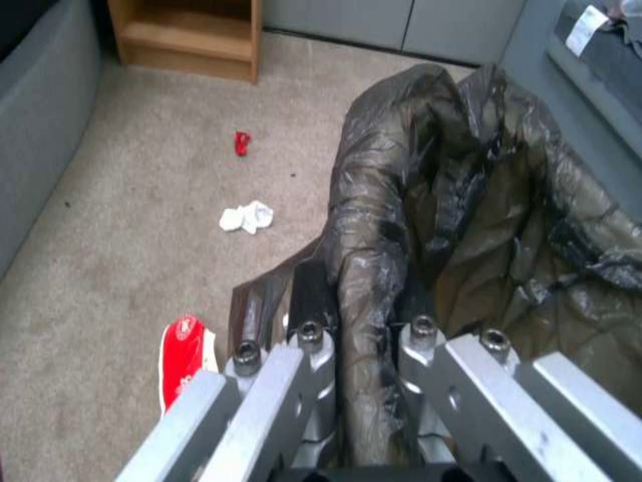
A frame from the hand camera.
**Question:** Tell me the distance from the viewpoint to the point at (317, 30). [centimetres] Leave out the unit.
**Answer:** 120.8

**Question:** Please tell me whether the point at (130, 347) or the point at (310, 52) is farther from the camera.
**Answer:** point at (310, 52)

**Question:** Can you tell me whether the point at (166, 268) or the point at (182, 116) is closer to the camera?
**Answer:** point at (166, 268)

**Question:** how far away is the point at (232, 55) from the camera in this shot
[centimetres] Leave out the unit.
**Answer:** 97.1

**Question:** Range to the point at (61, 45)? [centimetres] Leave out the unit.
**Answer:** 68.1

